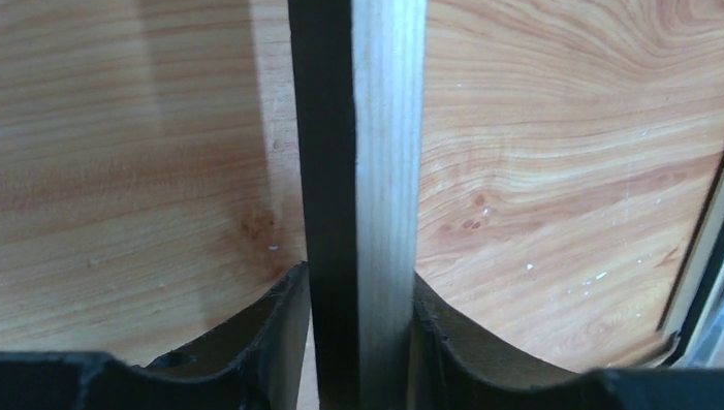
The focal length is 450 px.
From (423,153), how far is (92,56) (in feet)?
0.337

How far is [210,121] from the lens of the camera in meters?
0.119

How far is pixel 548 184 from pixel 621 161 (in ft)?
0.172

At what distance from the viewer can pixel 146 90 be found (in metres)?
0.109

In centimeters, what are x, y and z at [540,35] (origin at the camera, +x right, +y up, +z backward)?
(6.6, 6.2, -16.7)

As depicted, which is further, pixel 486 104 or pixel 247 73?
pixel 486 104

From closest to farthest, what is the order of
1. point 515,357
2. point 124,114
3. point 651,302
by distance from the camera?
point 515,357
point 124,114
point 651,302

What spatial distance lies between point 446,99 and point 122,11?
3.95 inches

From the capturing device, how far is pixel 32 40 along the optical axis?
0.095m

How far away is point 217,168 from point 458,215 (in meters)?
0.097

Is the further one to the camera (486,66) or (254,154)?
(486,66)

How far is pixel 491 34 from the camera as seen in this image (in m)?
0.156

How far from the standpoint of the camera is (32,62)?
96 millimetres

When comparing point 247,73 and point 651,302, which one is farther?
point 651,302

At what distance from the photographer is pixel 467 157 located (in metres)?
0.171

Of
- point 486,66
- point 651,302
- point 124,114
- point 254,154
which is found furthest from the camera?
point 651,302

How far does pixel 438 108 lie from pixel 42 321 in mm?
135

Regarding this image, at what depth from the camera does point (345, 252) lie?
8.8cm

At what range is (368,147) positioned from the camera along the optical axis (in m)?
0.079

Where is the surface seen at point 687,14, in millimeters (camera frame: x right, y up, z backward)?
(148, 86, -207)

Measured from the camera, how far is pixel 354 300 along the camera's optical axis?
91 millimetres

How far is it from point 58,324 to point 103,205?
37 millimetres

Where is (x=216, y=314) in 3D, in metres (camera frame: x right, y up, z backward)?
(-0.047, -0.035, -0.141)
